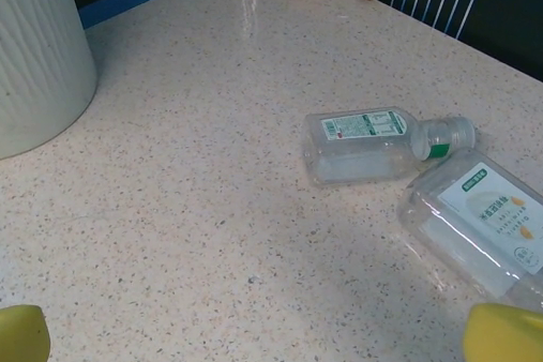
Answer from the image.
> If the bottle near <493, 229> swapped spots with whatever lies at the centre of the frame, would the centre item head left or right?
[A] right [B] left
A
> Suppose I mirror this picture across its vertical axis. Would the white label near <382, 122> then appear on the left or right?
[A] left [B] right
A
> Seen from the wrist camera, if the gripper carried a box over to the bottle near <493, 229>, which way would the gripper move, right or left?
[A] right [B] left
A
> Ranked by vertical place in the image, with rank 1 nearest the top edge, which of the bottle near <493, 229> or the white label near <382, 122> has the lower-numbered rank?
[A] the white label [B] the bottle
A
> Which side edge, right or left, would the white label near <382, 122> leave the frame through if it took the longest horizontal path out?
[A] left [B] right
A
